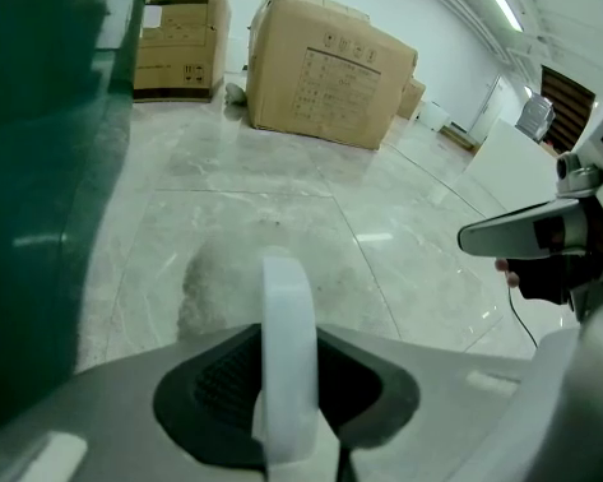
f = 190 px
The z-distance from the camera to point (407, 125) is 1980 millimetres.
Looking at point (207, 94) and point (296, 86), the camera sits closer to point (296, 86).
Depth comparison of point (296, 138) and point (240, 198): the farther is point (296, 138).
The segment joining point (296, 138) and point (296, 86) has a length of 179 millimetres.
